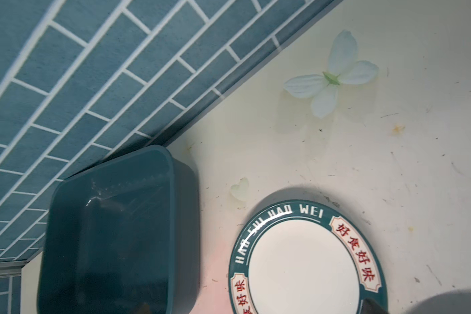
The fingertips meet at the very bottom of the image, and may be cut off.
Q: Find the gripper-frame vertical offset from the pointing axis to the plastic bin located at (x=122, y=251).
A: Down by 8.7 inches
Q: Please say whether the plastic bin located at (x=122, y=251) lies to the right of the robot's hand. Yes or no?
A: No
